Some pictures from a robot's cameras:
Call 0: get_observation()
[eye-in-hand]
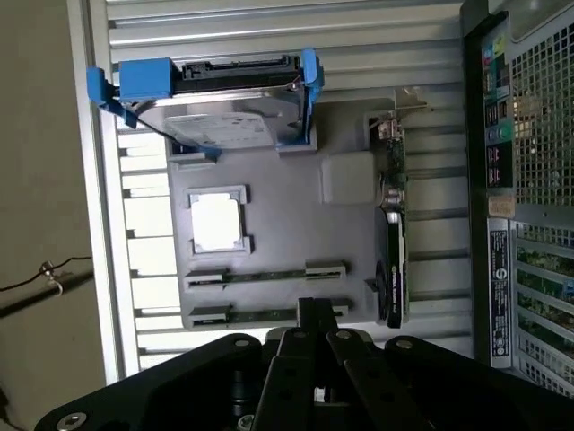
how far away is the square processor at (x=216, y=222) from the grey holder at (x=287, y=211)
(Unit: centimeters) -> About 6.6cm.
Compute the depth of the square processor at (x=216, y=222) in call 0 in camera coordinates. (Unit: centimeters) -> About 32.2cm.
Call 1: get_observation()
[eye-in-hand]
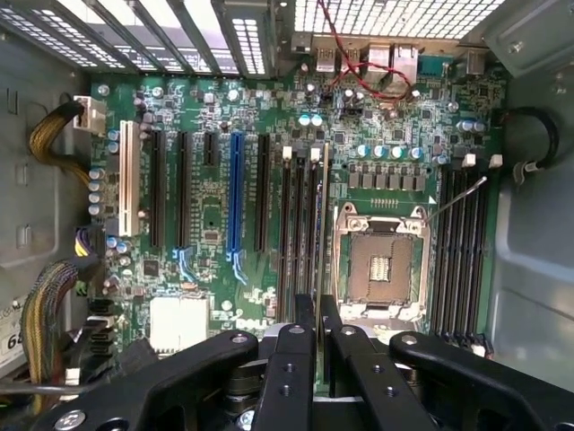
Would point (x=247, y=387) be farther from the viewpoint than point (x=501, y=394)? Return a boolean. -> True
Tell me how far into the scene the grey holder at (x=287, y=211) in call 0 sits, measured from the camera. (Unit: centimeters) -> About 33.3cm.
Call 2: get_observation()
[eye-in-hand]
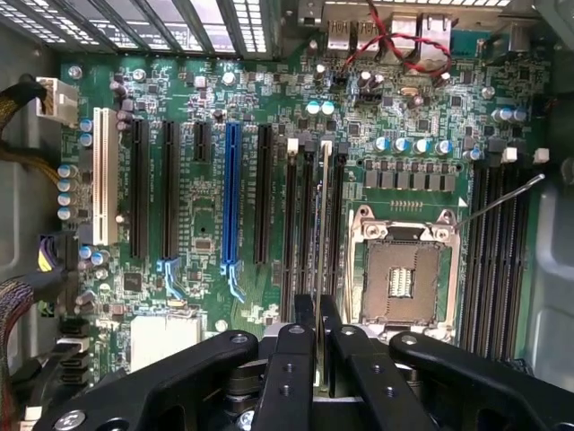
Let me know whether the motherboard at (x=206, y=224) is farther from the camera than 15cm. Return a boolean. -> True
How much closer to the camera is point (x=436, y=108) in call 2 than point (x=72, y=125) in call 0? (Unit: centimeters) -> 95.1cm.
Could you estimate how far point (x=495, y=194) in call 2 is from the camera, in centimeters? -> About 23.3cm.
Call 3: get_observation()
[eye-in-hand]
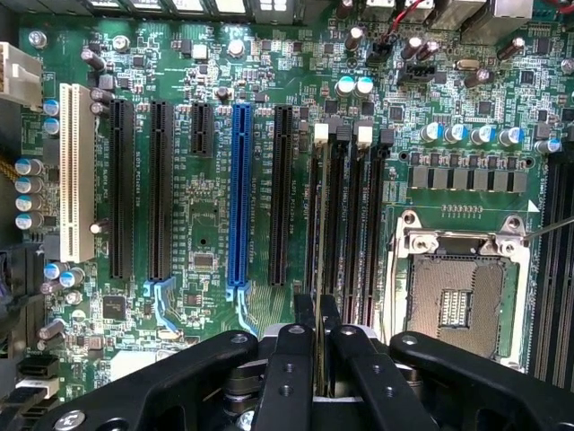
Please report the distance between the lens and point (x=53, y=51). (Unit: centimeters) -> About 17.7cm.
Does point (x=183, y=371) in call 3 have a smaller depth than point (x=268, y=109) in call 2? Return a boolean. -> True
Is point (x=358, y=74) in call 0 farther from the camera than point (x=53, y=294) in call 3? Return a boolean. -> True
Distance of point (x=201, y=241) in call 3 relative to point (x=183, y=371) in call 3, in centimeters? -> About 10.0cm.
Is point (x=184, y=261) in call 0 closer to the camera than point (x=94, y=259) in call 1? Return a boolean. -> False
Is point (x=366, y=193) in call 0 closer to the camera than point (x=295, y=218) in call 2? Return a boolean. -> True
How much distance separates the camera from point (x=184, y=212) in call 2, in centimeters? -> About 23.7cm.
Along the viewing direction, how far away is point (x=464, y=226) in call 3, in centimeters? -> About 18.6cm.
